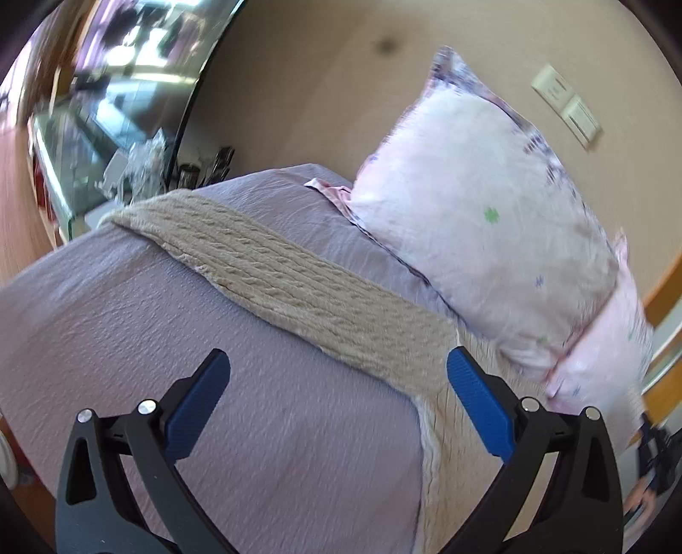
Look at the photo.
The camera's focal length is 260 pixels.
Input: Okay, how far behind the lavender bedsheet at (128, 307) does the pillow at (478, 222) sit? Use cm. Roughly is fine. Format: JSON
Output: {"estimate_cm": 19}
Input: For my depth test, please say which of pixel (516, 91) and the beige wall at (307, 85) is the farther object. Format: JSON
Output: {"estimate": "beige wall at (307, 85)"}
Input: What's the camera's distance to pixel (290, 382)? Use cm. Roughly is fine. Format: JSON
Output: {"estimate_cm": 17}
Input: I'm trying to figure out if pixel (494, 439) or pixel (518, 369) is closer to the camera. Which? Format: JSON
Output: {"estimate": "pixel (494, 439)"}
